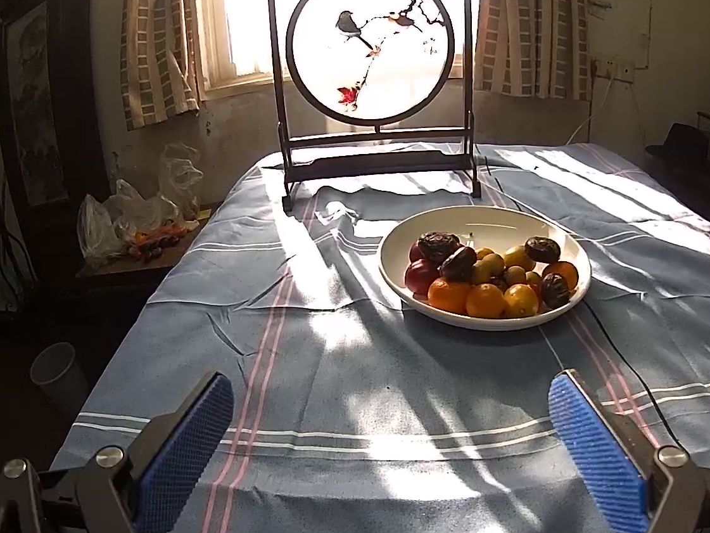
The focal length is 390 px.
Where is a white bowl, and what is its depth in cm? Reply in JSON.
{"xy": [498, 230], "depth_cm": 54.2}
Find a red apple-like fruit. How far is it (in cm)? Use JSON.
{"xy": [420, 272], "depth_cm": 41.8}
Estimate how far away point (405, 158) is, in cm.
72.0
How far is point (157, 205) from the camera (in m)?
1.159
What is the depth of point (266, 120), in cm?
132.1
